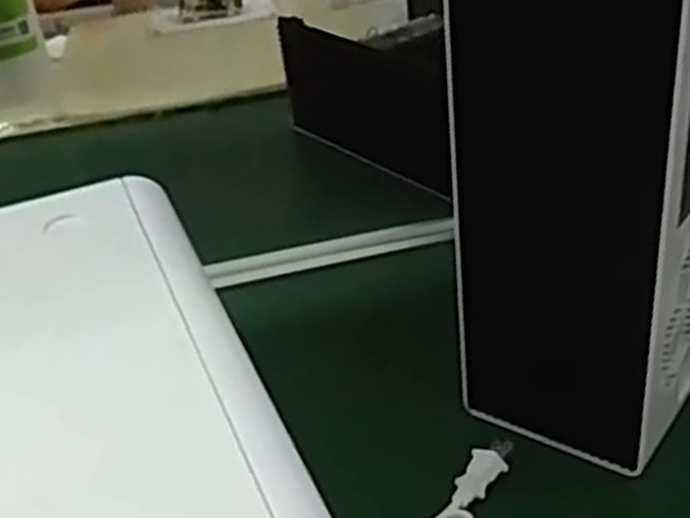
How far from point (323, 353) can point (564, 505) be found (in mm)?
231

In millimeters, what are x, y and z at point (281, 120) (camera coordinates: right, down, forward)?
(-80, -176, 1209)

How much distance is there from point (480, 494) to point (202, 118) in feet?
2.454

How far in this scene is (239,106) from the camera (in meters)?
1.210

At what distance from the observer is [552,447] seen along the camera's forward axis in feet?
2.126

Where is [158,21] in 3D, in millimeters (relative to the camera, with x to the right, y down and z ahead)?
(-288, -369, 1492)

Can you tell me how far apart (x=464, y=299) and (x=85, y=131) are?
739 mm

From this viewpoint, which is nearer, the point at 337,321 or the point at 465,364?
the point at 465,364

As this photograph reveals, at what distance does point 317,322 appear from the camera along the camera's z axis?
77.6 centimetres

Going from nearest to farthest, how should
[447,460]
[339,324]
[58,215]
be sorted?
[58,215] < [447,460] < [339,324]

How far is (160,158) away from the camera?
1.238 m

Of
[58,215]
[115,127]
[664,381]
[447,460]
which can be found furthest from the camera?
[115,127]

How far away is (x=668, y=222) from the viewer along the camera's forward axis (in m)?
0.513

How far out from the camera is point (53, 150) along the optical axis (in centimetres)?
123.1

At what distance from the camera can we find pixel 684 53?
0.461 metres

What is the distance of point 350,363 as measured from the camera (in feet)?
2.453

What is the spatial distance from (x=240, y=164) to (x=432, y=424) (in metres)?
0.626

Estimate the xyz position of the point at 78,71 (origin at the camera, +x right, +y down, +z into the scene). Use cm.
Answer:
(-36.4, -25.6, 132.2)

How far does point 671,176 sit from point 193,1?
1.130m

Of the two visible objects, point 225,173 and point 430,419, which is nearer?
point 430,419

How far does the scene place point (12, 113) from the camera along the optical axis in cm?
126.3

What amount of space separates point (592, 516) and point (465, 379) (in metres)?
0.129

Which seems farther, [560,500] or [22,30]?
[22,30]
